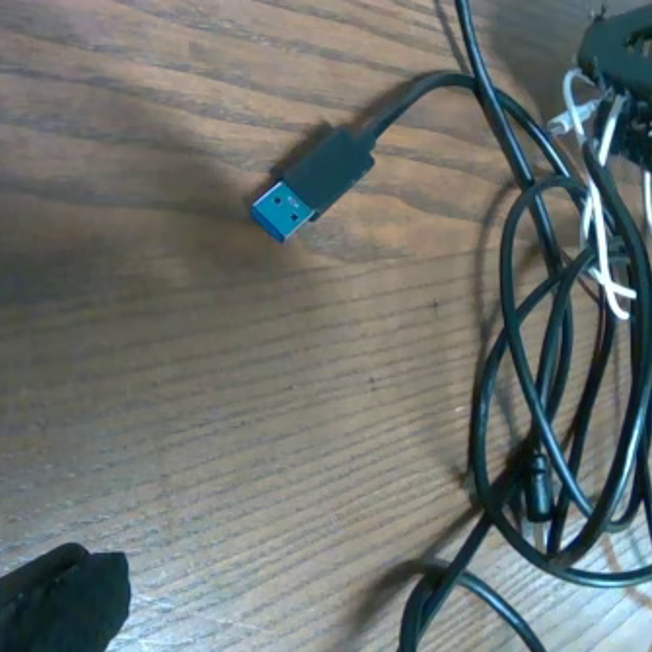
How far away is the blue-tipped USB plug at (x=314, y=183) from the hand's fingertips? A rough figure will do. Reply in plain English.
5 inches from the fingertips.
